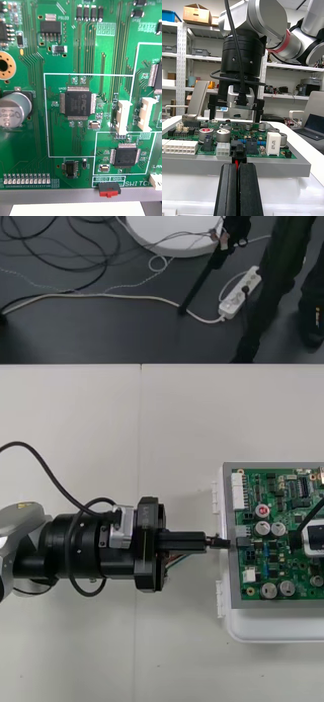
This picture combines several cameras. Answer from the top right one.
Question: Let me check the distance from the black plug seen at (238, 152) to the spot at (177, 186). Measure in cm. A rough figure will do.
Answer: 8 centimeters

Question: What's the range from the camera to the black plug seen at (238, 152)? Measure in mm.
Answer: 123 millimeters

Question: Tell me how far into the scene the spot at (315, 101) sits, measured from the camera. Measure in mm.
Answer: 1718 millimeters

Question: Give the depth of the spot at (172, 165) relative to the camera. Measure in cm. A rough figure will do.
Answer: 14 centimeters

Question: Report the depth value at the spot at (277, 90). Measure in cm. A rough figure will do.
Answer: 298 centimeters

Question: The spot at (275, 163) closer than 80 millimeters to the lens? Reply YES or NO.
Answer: NO

